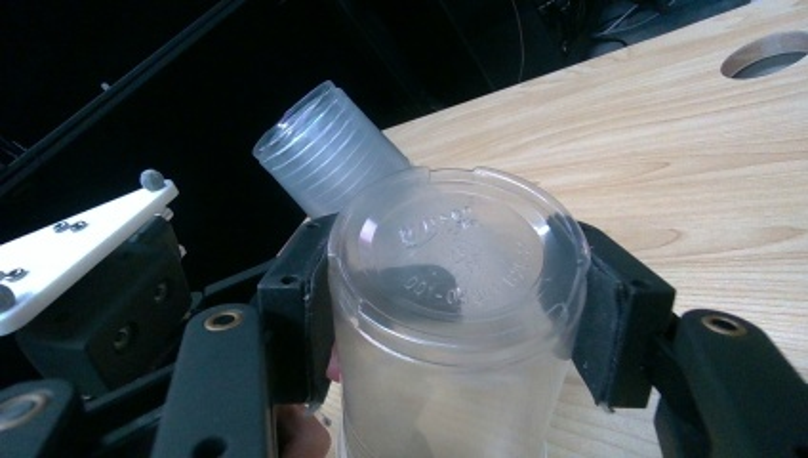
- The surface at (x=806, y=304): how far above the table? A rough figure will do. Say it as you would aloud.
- Zero centimetres
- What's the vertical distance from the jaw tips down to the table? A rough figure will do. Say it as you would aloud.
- Fifteen centimetres
